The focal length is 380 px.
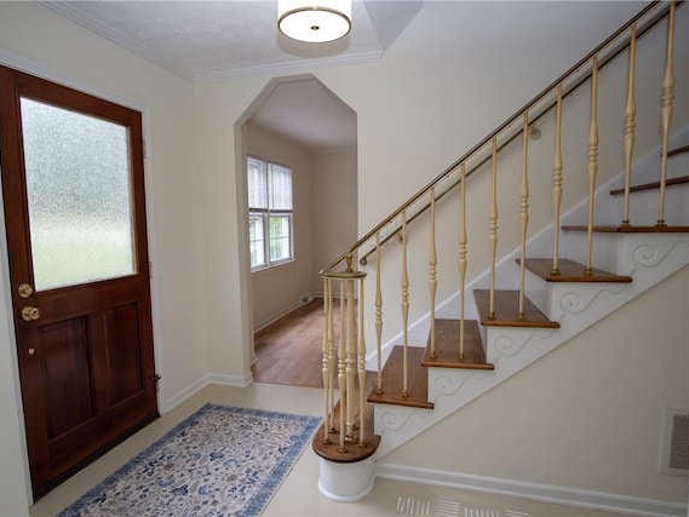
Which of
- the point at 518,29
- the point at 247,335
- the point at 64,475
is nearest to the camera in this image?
the point at 64,475

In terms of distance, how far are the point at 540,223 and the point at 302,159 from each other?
4505mm

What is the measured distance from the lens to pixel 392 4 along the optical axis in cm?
225

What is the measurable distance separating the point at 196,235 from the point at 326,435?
6.46ft

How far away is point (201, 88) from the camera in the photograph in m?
3.05

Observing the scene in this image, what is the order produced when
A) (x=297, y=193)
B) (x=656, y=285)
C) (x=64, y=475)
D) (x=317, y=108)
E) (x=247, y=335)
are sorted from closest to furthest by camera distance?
1. (x=656, y=285)
2. (x=64, y=475)
3. (x=247, y=335)
4. (x=317, y=108)
5. (x=297, y=193)

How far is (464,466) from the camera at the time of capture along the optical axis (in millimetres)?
1967

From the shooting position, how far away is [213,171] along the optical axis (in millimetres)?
3090

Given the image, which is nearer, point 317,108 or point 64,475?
point 64,475

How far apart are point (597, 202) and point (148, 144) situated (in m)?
3.01

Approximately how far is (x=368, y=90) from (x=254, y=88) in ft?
2.96

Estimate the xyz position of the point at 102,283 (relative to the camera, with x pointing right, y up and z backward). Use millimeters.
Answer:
(-1473, -154, -2272)

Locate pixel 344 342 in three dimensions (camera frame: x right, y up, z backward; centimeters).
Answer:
(0, -42, -192)

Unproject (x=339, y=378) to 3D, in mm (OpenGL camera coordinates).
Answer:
(-26, -611, -1930)

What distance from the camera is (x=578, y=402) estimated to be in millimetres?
1809

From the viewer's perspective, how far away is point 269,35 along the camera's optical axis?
2411 millimetres

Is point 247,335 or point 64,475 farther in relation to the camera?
point 247,335

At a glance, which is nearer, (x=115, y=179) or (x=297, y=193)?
(x=115, y=179)

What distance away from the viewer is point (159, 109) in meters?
2.70

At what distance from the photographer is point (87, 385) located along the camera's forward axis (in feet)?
7.26

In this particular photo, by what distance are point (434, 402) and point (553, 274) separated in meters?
0.85

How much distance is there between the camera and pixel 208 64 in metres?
2.83

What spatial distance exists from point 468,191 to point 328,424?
174 cm
